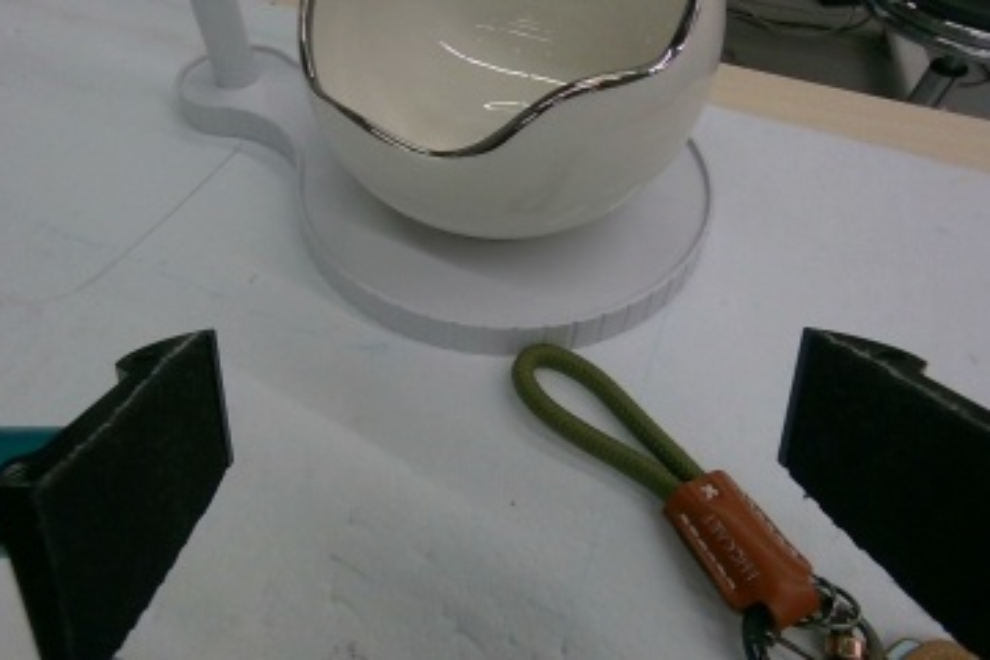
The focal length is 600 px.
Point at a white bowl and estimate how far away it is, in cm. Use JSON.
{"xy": [592, 94], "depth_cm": 14.6}
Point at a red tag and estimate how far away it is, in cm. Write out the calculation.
Position in the image: (757, 570)
Edges: (713, 580), (774, 526)
Size in the image = sqrt((774 - 713)^2 + (580 - 526)^2) = 81 px
True size ≈ 2.2 cm
Distance = focal length * true size / size in the image = 600 * 2.2 / 81 = 16.3 cm
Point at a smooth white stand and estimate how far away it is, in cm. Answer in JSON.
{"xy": [477, 295], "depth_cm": 20.5}
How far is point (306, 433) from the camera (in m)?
0.189
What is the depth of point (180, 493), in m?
0.077
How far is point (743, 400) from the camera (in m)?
0.194
